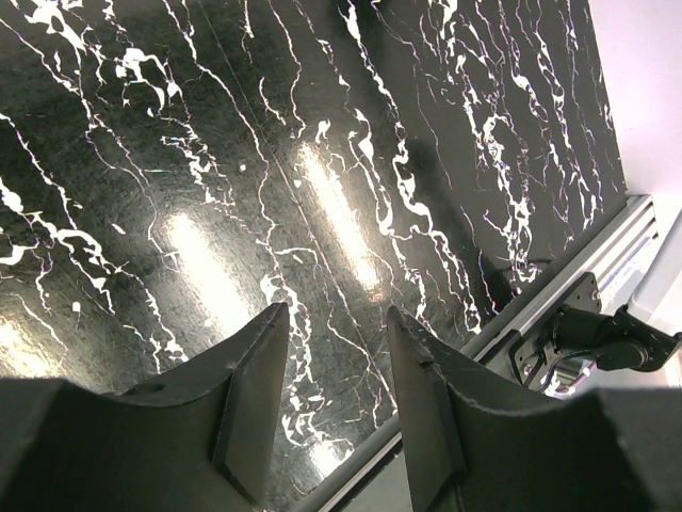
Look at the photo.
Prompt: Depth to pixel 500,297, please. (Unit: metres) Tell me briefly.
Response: I'd estimate 0.506 m.

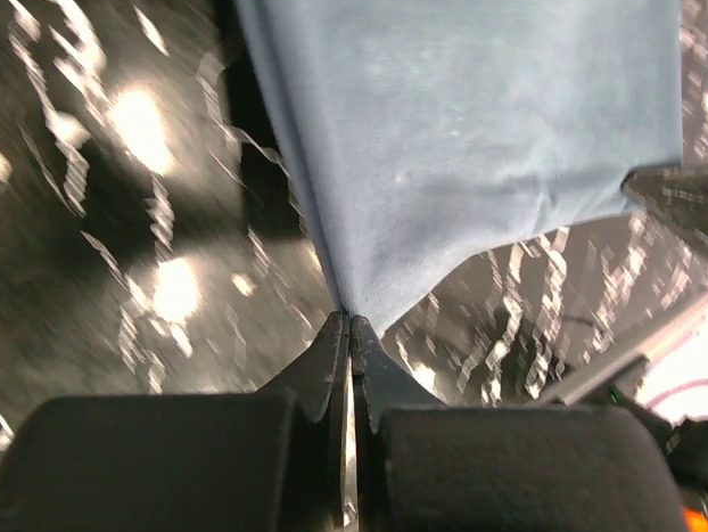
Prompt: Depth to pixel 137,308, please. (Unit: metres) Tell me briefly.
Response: I'd estimate 0.165 m.

